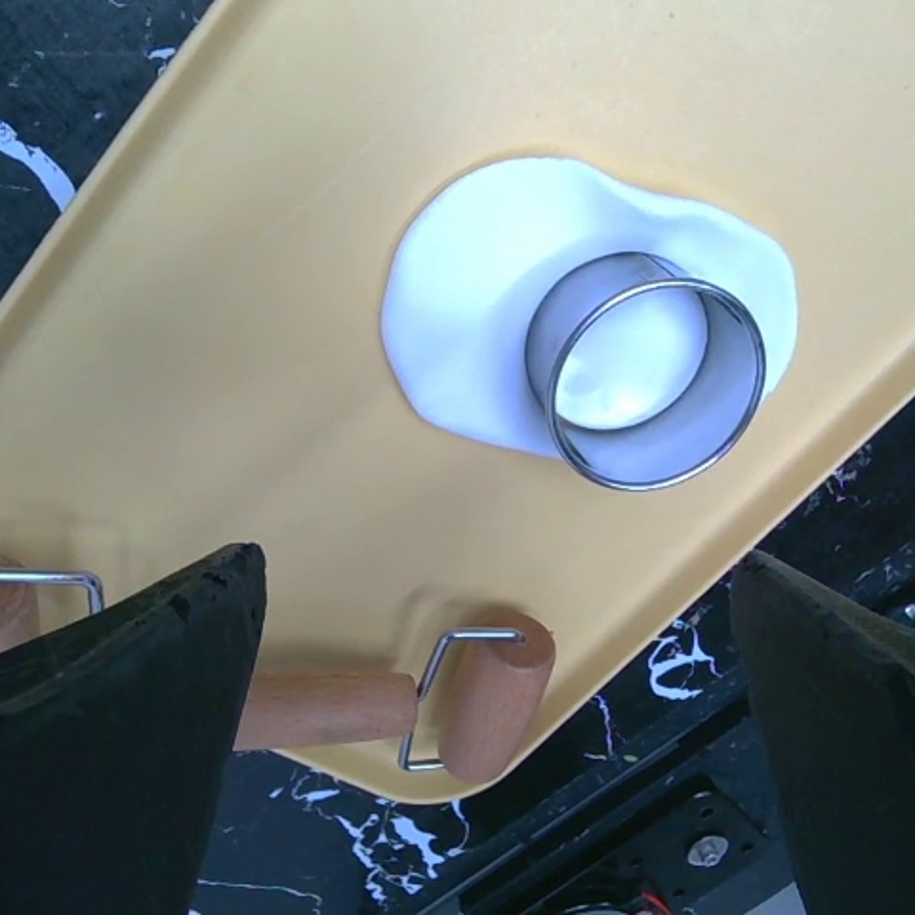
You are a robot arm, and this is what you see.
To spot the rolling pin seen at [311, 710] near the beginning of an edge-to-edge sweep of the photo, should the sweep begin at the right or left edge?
left
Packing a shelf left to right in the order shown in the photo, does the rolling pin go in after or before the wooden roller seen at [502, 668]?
before
